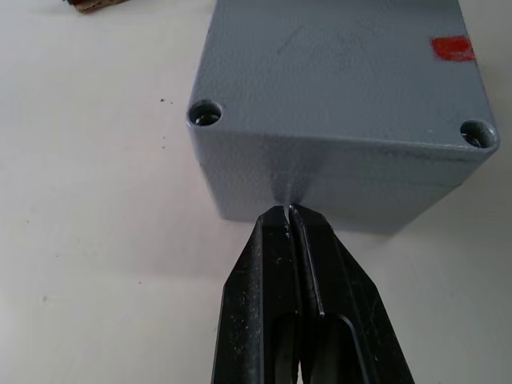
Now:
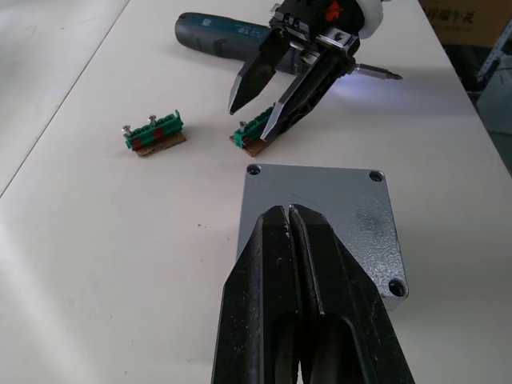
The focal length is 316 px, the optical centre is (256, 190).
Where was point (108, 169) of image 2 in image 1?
[35, 30]
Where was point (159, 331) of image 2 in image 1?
[97, 243]
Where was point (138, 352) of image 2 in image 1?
[65, 272]
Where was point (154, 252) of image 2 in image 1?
[95, 136]
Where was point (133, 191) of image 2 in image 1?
[69, 58]
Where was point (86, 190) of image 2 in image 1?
[2, 56]
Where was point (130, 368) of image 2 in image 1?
[52, 294]
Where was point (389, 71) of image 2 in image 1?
out of view
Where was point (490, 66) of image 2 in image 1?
out of view
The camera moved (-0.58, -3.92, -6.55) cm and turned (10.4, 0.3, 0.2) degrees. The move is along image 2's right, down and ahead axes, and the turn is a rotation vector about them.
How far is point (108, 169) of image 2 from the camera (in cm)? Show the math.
In image 1: (35, 30)
Lens distortion: small
Without the rotation = (35, 30) rotated by (-10.4, -0.3, -0.2) degrees = (48, 97)
Parallax in y = 97 - 169 = -72 px
Pixels from centre = 97 - 190 = -93 px
Depth = (focal length * move down - pixels from centre * move ahead) / parallax = (316 * (-3.92) - (-93) * (-6.55)) / (-72) = (-1238.72 - 609.15) / (-72) = -1847.87 / (-72) = 25.7 cm
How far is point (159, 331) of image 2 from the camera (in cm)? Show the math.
In image 1: (97, 243)
Lens distortion: small
Without the rotation = (97, 243) rotated by (-10.4, -0.3, -0.2) degrees = (87, 305)
Parallax in x = 87 - 159 = -72 px
Pixels from centre = 87 - 256 = -169 px
Depth = (focal length * move right - pixels from centre * move ahead) / parallax = (316 * (-0.58) - (-169) * (-6.55)) / (-72) = (-183.28 - 1106.95) / (-72) = -1290.23 / (-72) = 17.9 cm
